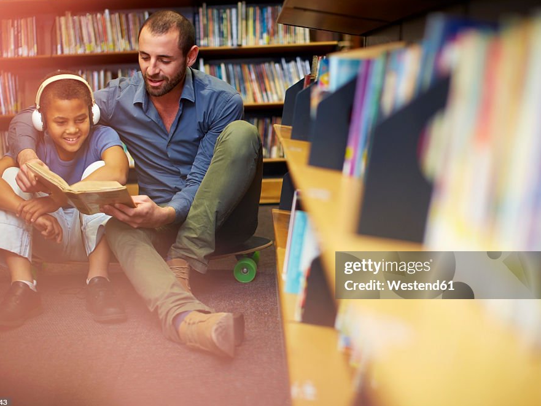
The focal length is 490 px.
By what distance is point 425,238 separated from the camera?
55 cm

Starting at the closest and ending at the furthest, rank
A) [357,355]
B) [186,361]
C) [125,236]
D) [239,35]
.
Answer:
[357,355], [186,361], [125,236], [239,35]

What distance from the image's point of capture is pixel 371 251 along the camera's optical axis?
1.79 feet

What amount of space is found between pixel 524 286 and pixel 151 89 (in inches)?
59.4

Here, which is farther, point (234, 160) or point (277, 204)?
point (277, 204)

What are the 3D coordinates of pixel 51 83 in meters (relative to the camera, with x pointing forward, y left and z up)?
(1.73, 0.78, 0.42)

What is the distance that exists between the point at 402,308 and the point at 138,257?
41.8 inches

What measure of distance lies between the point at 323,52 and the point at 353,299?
2864 millimetres

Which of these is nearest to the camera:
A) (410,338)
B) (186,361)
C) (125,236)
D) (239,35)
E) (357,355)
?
(410,338)

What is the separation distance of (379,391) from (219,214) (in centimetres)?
113

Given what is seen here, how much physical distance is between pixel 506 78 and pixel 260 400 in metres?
0.84

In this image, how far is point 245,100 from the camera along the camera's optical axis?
125 inches

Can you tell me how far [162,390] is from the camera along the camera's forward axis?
1.09 meters

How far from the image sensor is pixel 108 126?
5.85 ft

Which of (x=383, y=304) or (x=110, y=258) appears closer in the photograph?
(x=383, y=304)

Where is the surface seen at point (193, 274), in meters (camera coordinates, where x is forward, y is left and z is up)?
(1.79, 0.28, -0.26)

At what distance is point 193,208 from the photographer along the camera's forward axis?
158 cm

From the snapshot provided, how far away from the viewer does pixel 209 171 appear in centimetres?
157

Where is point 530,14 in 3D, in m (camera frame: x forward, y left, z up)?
(0.70, -0.38, 0.27)

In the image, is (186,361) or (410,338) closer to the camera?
(410,338)

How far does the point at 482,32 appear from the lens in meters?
0.45

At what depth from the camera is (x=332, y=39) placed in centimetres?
308

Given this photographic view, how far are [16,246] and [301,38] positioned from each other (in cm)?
219
